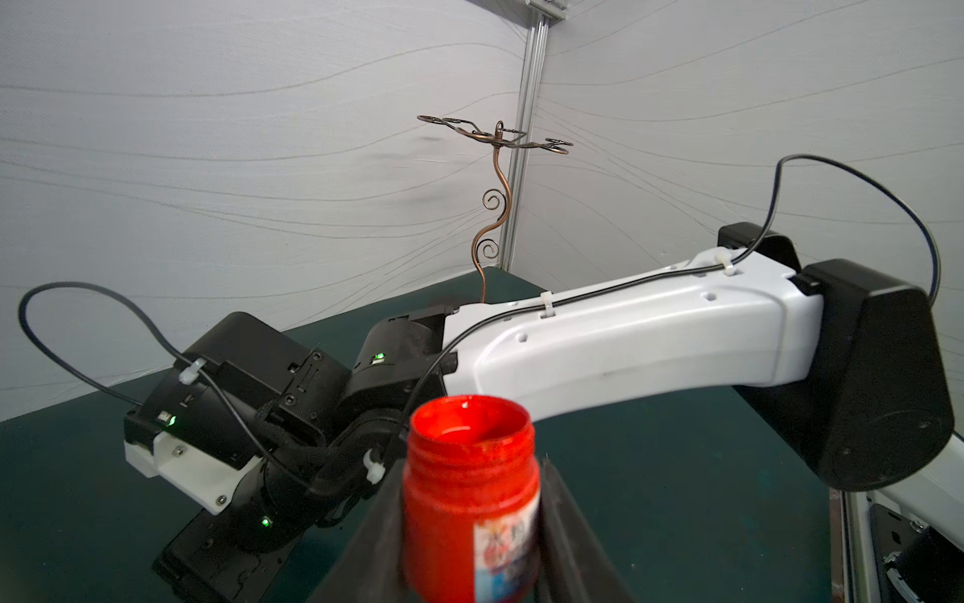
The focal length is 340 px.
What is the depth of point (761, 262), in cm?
16.3
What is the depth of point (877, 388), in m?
0.139
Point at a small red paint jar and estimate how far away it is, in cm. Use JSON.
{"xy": [457, 534], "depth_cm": 6.9}
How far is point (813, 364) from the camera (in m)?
0.144
